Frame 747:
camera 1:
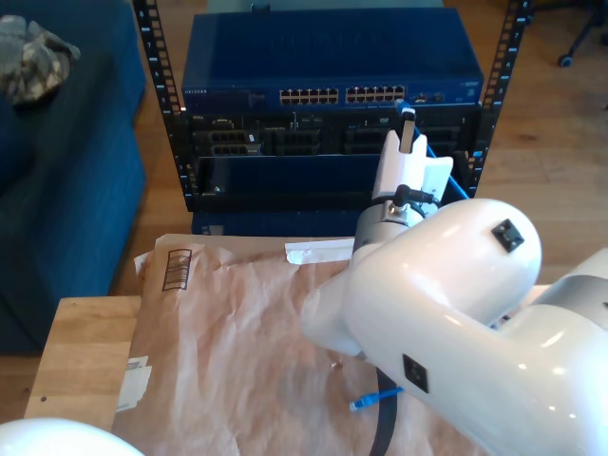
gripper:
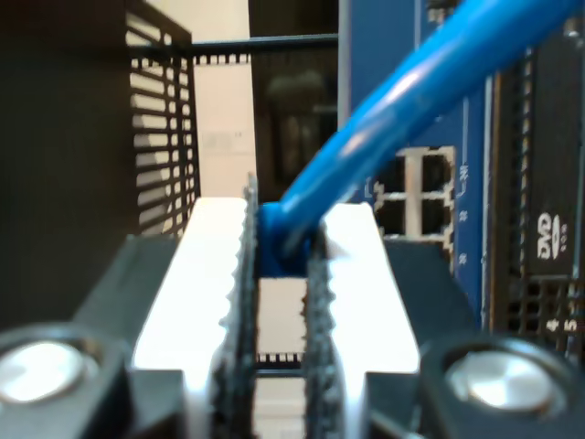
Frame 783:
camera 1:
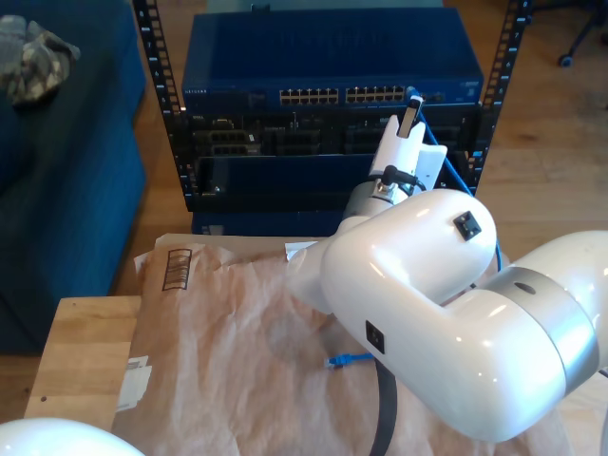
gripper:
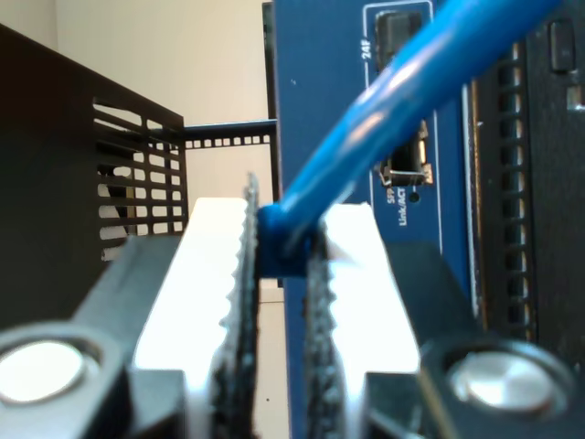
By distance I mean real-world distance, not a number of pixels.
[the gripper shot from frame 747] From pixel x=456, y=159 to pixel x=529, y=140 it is 2.3 cm.
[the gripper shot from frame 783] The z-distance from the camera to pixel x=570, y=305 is 12.5 cm.
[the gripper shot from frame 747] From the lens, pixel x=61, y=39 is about 32.3 cm away.
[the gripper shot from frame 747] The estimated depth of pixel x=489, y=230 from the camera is 18.8 cm.
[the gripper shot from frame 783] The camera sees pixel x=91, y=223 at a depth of 37.2 cm.
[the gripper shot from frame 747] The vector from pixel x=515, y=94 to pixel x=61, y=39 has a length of 25.9 cm.
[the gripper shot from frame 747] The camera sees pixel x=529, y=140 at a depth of 18.0 cm.
